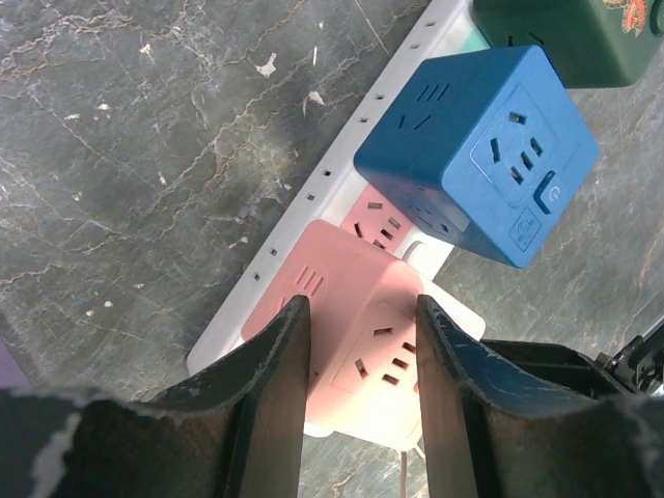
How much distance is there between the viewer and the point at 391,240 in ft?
0.667

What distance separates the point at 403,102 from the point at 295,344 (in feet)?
0.374

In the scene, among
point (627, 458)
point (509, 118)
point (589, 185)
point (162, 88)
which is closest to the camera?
point (627, 458)

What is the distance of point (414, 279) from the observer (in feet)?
0.465

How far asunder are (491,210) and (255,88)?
110 millimetres

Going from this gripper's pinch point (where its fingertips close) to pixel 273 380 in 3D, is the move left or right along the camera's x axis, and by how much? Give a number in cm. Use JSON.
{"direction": "left", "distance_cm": 2.1}

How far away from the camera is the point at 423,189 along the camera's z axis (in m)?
0.151

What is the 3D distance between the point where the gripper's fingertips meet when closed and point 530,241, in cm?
6.9

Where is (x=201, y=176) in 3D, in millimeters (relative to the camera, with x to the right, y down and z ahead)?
(-54, -30, 192)

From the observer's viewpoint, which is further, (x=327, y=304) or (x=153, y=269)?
(x=153, y=269)

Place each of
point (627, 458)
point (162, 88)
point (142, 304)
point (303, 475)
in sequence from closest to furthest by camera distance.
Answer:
1. point (627, 458)
2. point (162, 88)
3. point (142, 304)
4. point (303, 475)

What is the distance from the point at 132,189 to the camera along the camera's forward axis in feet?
0.597

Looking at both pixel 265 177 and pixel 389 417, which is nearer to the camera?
pixel 389 417

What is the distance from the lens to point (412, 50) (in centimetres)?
20.1

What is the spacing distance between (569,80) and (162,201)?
179mm

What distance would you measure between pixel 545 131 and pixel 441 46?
68 mm

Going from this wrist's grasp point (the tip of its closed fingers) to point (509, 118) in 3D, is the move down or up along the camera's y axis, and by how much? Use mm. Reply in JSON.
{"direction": "up", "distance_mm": 62}

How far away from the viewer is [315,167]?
0.702 feet

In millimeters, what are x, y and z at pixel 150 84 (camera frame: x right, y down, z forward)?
(-68, -62, 175)

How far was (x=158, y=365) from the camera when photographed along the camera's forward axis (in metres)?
0.208

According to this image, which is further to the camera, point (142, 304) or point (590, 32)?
point (142, 304)

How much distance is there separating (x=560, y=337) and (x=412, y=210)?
25.1 cm

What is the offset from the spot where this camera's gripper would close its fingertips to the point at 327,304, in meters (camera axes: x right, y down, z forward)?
(-0.012, -0.001, -0.001)

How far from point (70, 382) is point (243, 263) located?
0.085 metres

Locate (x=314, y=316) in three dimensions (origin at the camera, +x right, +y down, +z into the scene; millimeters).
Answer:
(-5, 23, 150)

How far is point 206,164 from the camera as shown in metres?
0.192

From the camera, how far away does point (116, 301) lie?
19.2 centimetres
